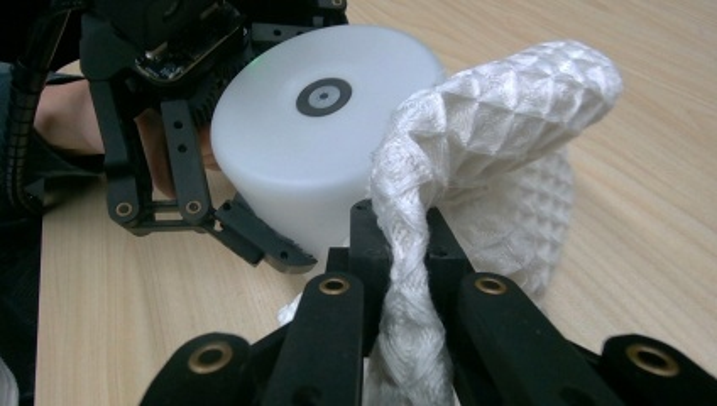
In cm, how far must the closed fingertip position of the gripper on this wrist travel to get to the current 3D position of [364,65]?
5.6

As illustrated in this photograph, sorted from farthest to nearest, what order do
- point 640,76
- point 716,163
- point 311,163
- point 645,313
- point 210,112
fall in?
point 640,76
point 716,163
point 645,313
point 210,112
point 311,163

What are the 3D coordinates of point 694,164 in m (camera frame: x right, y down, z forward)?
(0.196, -0.022, 0.212)

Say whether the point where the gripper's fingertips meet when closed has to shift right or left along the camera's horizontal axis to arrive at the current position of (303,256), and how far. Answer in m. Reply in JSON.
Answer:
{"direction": "left", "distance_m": 0.027}

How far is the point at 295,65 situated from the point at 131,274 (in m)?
0.198

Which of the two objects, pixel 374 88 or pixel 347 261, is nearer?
pixel 347 261

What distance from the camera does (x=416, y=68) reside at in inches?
4.76

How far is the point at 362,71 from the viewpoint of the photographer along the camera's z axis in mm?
126

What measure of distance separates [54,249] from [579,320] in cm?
34.9

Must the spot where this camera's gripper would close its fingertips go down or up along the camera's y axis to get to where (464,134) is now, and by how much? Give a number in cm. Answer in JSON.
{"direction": "up", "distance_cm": 2.3}

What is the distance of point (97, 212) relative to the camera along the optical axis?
0.286m

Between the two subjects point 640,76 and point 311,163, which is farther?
point 640,76

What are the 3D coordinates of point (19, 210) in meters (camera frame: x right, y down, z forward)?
(-0.255, 0.006, 0.275)

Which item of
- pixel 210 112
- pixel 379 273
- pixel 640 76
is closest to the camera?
pixel 379 273

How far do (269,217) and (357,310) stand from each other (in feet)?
0.226

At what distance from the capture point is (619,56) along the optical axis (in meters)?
0.271

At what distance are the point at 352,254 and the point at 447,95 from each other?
4.3 centimetres

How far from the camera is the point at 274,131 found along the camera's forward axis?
4.65 inches

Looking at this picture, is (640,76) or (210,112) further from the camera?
(640,76)

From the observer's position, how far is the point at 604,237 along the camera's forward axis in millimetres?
199

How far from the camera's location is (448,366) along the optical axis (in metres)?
0.071

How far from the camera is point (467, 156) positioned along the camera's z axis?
93mm

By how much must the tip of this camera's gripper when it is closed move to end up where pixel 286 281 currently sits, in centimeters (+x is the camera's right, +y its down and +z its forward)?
(-5.2, 4.1, 10.9)

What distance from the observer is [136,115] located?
158 mm

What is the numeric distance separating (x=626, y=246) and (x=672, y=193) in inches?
1.79

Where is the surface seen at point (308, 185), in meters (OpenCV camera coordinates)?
(-0.014, -0.005, 0.106)

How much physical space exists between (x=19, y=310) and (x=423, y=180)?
366mm
